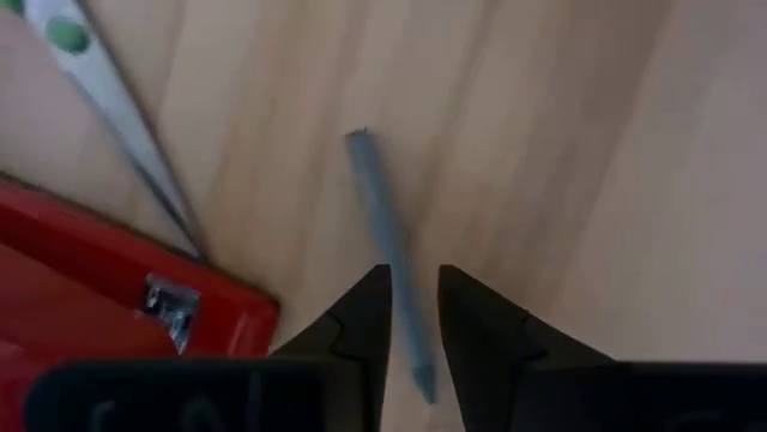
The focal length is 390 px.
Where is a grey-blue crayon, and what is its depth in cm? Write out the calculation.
Location: (363, 154)
Edges: (357, 130), (433, 400)
Size in the image = √((433 - 357)² + (400 - 130)²) = 280 px
Physical size ≈ 8.9 cm
Distance from the camera = focal length × physical size / size in the image = 390 × 8.9 / 280 = 12.4 cm
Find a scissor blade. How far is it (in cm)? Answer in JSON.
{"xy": [86, 66], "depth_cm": 12.2}
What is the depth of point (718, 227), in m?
0.116
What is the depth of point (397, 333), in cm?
12.5
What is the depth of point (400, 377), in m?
0.126
